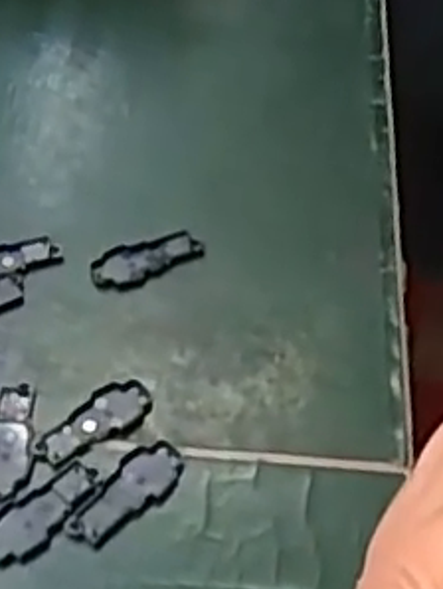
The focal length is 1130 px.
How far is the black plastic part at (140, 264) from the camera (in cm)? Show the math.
Endpoints: (89, 275), (204, 249)
Real size ≈ 4.1 cm
Apparent size = √((204 − 89)² + (275 − 249)²) = 118 px
Depth = focal length × real size / apparent size = 1130 × 4.1 / 118 = 39.3 cm
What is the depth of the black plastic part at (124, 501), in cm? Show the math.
Endpoints: (173, 447), (87, 544)
Real size ≈ 3.8 cm
Apparent size = √((173 − 87)² + (544 − 447)²) = 130 px
Depth = focal length × real size / apparent size = 1130 × 3.8 / 130 = 33.0 cm
